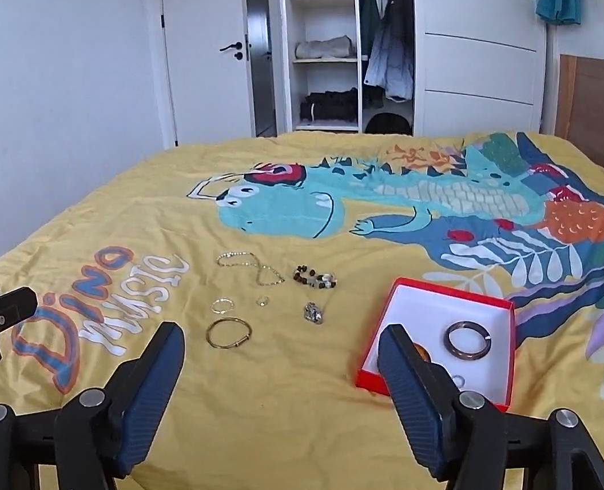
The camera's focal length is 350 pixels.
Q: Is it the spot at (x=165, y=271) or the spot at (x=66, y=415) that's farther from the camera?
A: the spot at (x=165, y=271)
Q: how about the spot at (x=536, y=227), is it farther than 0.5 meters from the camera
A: yes
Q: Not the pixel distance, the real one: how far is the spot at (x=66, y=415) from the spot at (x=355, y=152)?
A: 1.27 meters
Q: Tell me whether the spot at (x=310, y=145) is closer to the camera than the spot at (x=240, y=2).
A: yes
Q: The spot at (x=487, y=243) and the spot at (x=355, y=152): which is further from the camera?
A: the spot at (x=355, y=152)
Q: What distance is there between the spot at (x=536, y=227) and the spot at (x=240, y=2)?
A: 1.94 meters
